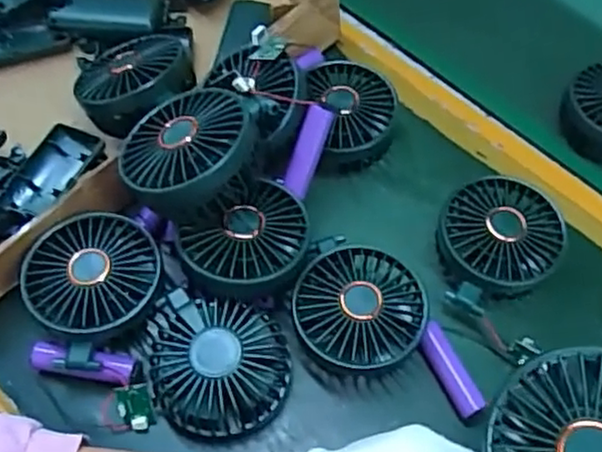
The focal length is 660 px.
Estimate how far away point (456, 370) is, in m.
0.43
